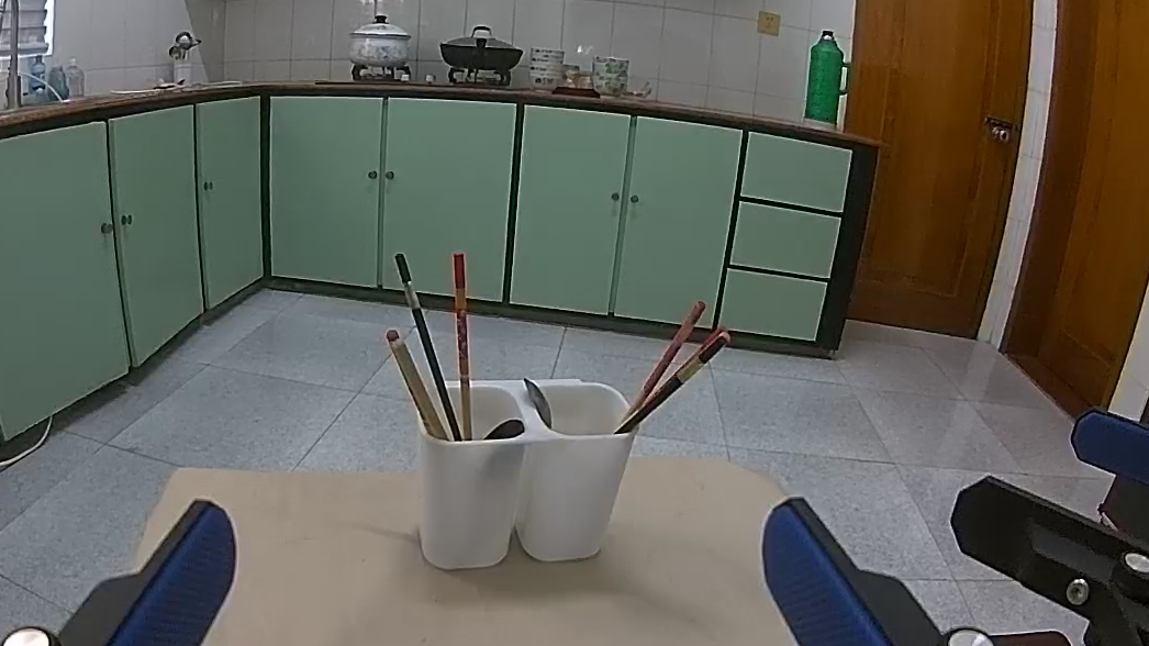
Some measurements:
- Because of the green flask, which side of the frame is the safe lane, left or right?
a: left
b: right
- a
- If you stood where the camera is, facing the same way, which way, right or left, would you turn your head to look straight at the green flask?
a: left
b: right
- b
